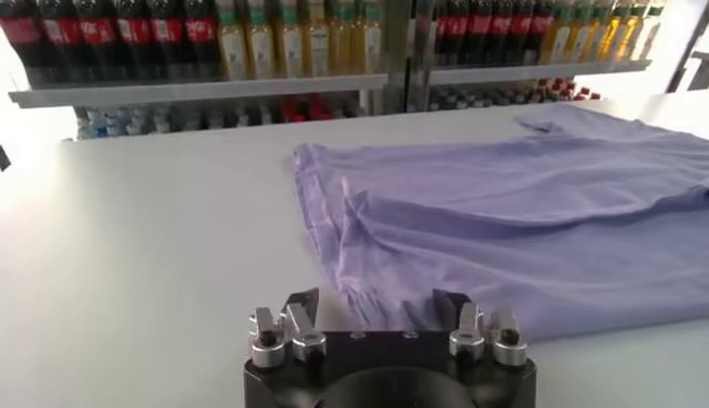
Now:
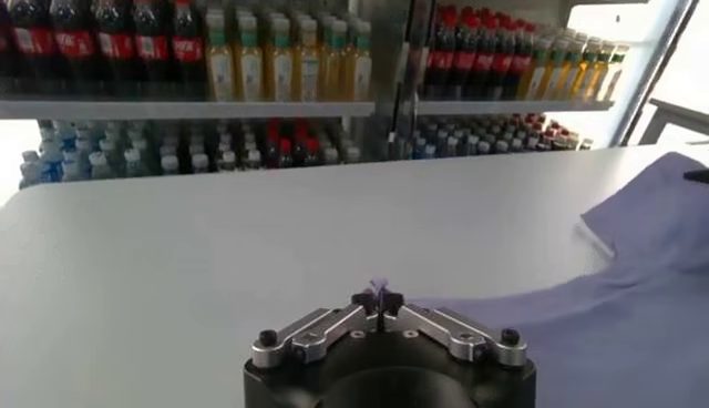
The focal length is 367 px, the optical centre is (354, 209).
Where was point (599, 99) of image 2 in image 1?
[634, 58]
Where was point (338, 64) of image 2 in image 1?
[348, 37]
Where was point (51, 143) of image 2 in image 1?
[86, 131]
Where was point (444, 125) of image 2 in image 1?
[464, 96]
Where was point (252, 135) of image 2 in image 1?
[268, 115]
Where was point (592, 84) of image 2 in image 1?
[625, 42]
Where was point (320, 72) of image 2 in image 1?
[330, 46]
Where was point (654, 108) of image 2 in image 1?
[697, 61]
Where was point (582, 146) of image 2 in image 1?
hidden
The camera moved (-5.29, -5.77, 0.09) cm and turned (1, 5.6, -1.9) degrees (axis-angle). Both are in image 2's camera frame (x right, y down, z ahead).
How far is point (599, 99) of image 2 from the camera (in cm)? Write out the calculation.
Same point in image 1: (634, 58)
Lens distortion: small
With the camera's turn undone = (634, 58) rotated by (-1, -5.6, 1.9) degrees = (584, 83)
Disparity in y = 83 - 99 = -16 px
Pixels from centre = 83 - 209 = -126 px
Depth = (focal length × move down - pixels from centre × move ahead) / disparity = (367 × (-5.77) - (-126) × 0.09) / (-16) = (-2117.59 - (-11.34)) / (-16) = -2106.25 / (-16) = 131.6 cm
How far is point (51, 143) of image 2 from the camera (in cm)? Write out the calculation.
Same point in image 1: (86, 131)
Lens distortion: small
With the camera's turn undone = (86, 131) rotated by (-1, -5.6, 1.9) degrees = (31, 121)
Disparity in y = 121 - 143 = -22 px
Pixels from centre = 121 - 209 = -88 px
Depth = (focal length × move down - pixels from centre × move ahead) / disparity = (367 × (-5.77) - (-88) × 0.09) / (-22) = (-2117.59 - (-7.92)) / (-22) = -2109.67 / (-22) = 95.9 cm
